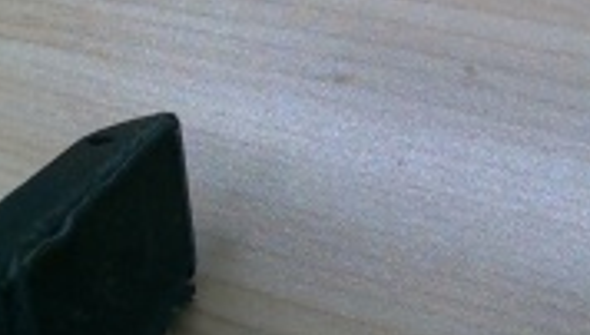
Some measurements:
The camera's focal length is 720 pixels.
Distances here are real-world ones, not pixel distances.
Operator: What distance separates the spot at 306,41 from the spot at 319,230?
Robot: approx. 0.032 metres
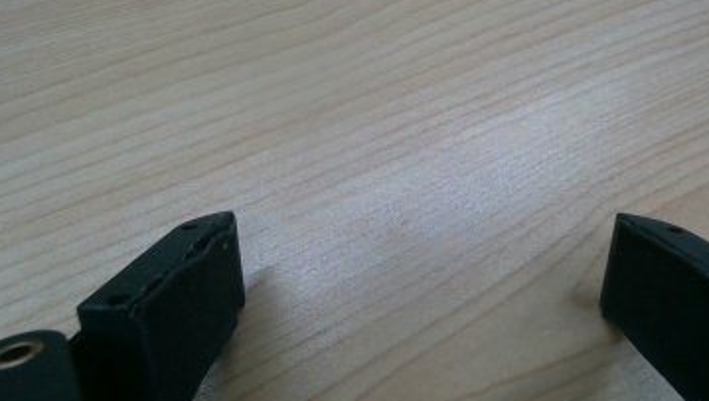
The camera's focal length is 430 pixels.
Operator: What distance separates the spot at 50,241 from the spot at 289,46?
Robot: approx. 0.089 metres
